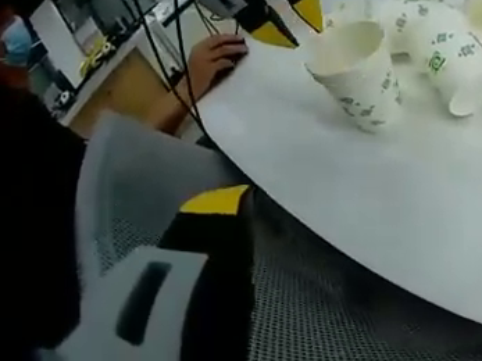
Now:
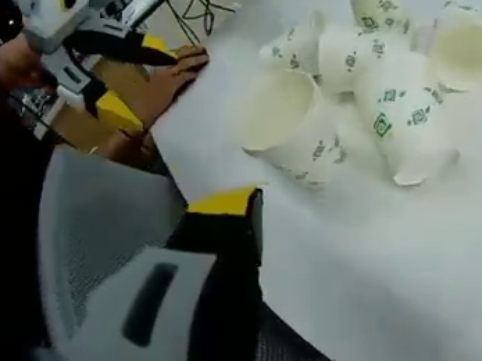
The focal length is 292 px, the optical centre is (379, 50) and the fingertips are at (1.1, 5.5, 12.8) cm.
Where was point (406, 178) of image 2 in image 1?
[459, 107]
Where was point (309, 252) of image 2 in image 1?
[375, 182]
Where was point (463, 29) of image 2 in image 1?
out of view
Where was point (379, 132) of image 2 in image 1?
[435, 67]
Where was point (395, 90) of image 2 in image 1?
[445, 33]
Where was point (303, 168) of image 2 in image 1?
[370, 102]
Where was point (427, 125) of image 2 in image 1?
[474, 57]
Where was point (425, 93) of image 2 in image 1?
[469, 36]
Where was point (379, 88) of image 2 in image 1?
[431, 34]
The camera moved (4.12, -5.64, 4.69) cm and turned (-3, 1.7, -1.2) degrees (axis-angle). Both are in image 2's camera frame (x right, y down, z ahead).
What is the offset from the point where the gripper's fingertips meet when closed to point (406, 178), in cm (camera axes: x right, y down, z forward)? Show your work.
In image 1: (459, 107)
Lens distortion: too large to triangulate
Depth by eye: about 20.4 cm
Right of the camera: about 2.0 cm
Down from the camera: about 9.7 cm
From the fingertips = (right, down, depth) - fingertips = (2.0, 9.7, 20.4) - (1.1, 5.5, 12.8) = (0.9, 4.2, 7.6) cm
Would the fingertips close on that exact spot? no
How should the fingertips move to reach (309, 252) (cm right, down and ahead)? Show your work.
In image 1: (375, 182)
Lens distortion: too large to triangulate
Depth by eye: about 18.7 cm
Right of the camera: about -5.6 cm
Down from the camera: about 16.1 cm
From the fingertips = (right, down, depth) - fingertips = (-5.6, 16.1, 18.7) - (1.1, 5.5, 12.8) = (-6.7, 10.6, 5.9) cm
Would the fingertips close on that exact spot? no
